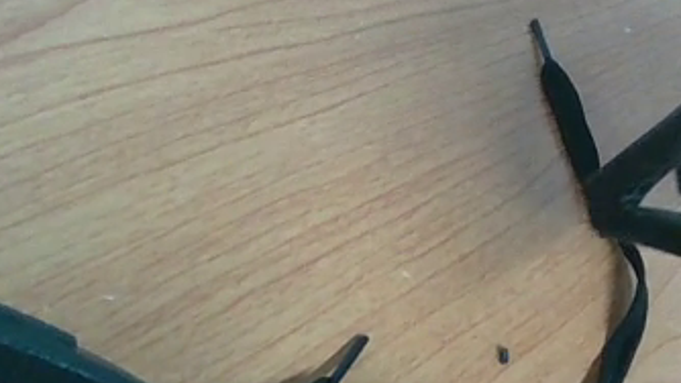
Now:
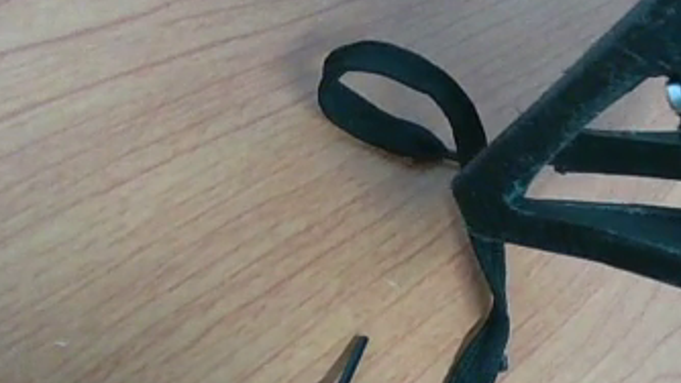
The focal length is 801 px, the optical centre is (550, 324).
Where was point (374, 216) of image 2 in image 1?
[394, 214]
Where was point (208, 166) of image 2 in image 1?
[250, 156]
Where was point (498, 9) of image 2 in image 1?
[517, 41]
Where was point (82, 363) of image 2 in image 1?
[127, 317]
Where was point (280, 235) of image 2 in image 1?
[309, 222]
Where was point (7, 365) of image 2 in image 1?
[61, 312]
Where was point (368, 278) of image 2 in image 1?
[385, 267]
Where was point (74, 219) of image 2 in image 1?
[129, 190]
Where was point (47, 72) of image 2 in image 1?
[115, 62]
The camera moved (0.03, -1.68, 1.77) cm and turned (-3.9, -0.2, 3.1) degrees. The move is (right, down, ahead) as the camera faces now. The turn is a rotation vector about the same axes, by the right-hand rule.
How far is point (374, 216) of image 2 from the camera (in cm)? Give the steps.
Same point in image 1: (394, 214)
Lens distortion: small
Corrected for the turn = (394, 214) rotated by (3.9, 0.2, -3.1) degrees = (388, 167)
Parallax in y = 167 - 216 = -49 px
Pixels from centre = 167 - 324 = -157 px
Depth = (focal length · move down - pixels from centre · move ahead) / parallax = (801 · (-1.68) - (-157) · 1.77) / (-49) = (-1345.68 - (-277.89)) / (-49) = -1067.79 / (-49) = 21.8 cm
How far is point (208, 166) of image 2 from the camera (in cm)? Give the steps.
Same point in image 1: (250, 156)
Lens distortion: small
Corrected for the turn = (250, 156) rotated by (3.9, 0.2, -3.1) degrees = (238, 115)
Parallax in y = 115 - 166 = -51 px
Pixels from centre = 115 - 324 = -209 px
Depth = (focal length · move down - pixels from centre · move ahead) / parallax = (801 · (-1.68) - (-209) · 1.77) / (-51) = (-1345.68 - (-369.93)) / (-51) = -975.75 / (-51) = 19.1 cm
